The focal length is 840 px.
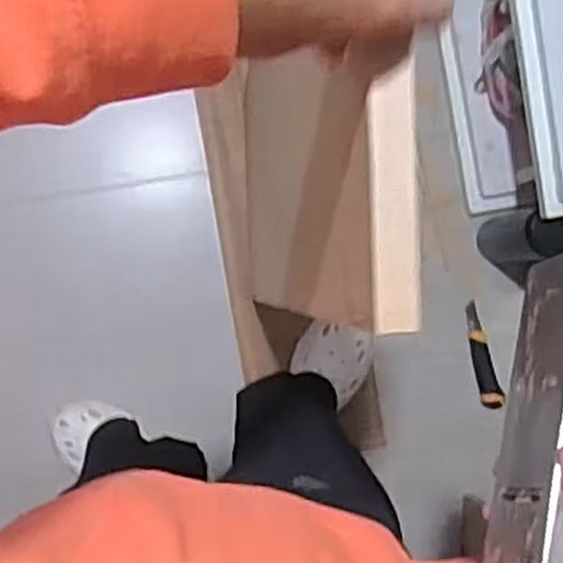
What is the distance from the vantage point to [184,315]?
135.7cm

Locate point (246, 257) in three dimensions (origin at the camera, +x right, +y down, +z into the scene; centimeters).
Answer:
(-5.5, -3.8, 133.4)

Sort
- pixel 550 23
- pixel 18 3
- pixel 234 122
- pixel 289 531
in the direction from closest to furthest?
pixel 18 3 → pixel 289 531 → pixel 550 23 → pixel 234 122

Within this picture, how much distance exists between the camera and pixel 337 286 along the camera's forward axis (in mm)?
1293

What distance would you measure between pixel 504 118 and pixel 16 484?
3.159ft

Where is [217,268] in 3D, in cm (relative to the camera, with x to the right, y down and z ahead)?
(-10.2, -2.1, 134.3)

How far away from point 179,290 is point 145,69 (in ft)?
3.625

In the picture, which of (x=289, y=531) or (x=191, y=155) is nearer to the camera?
(x=289, y=531)

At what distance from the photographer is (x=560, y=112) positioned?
1.098 metres

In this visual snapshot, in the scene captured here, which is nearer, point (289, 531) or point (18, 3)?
point (18, 3)

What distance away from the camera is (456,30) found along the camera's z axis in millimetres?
1358

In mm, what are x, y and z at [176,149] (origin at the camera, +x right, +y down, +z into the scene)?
(-164, -206, 1337)

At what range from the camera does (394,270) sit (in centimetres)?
34.1

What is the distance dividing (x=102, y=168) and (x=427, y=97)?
0.537m

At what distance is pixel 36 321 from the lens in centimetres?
136.2

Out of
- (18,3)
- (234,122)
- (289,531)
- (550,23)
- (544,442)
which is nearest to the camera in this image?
(18,3)

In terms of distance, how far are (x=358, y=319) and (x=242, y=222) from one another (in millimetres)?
237

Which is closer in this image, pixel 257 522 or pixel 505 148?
pixel 257 522

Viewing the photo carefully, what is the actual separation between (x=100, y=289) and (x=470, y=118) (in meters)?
0.660

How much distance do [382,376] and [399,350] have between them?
0.183ft

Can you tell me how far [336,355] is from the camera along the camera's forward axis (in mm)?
1295

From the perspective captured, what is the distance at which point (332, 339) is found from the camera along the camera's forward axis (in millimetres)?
1294

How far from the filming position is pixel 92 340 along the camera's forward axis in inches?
53.72
